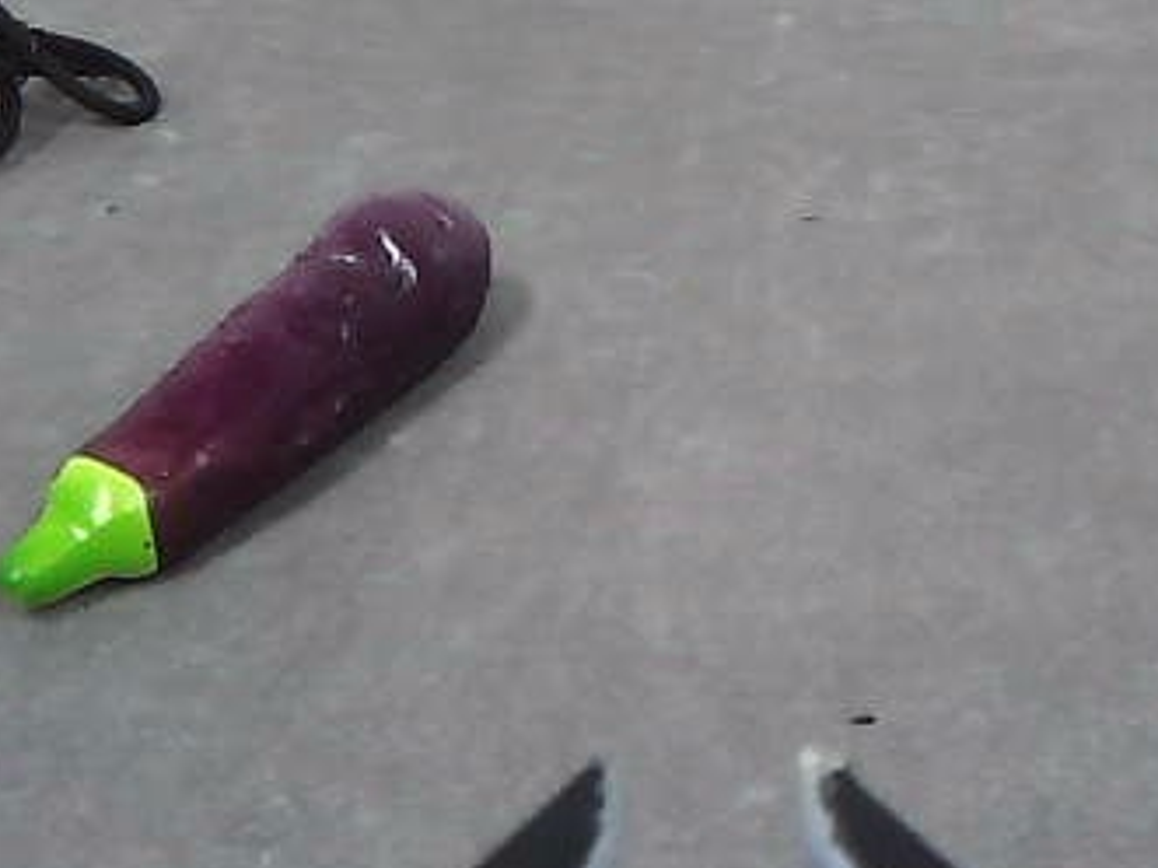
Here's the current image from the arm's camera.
Input: Would you mind estimating how wide the eggplant is? (Unit: mm) Roughly is fine. Leave out the unit.
Output: 36
Input: Report the depth value at the eggplant. (Unit: mm) Roughly is fine. Leave out the unit.
Output: 383
